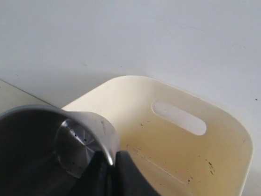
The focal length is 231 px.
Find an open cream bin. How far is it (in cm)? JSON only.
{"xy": [204, 160], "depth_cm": 30.7}
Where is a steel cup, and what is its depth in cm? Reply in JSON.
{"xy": [31, 164], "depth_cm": 15.1}
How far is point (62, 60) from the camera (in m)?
0.39
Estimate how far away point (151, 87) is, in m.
0.31
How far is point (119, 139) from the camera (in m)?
0.36
